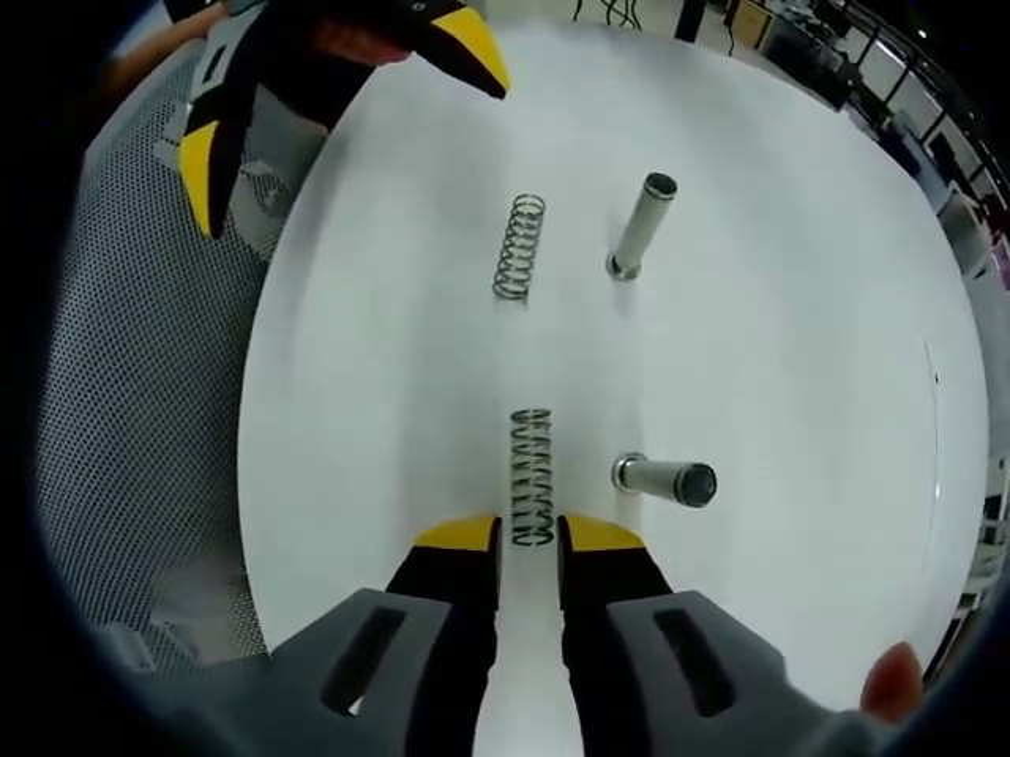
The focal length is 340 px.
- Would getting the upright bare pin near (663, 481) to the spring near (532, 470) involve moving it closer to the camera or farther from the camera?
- farther
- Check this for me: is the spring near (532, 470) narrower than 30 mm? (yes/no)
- yes
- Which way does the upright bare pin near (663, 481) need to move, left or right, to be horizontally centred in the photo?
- left
